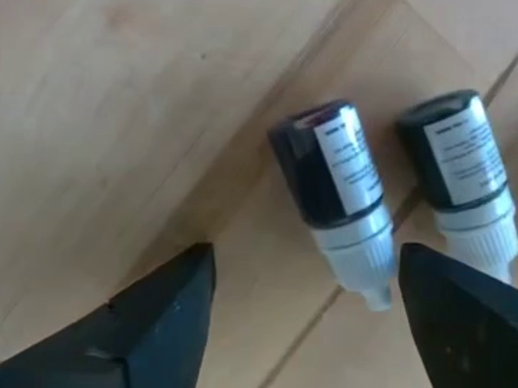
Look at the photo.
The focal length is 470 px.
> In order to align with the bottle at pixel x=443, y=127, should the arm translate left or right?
right
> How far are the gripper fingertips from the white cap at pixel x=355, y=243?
about 1.6 cm
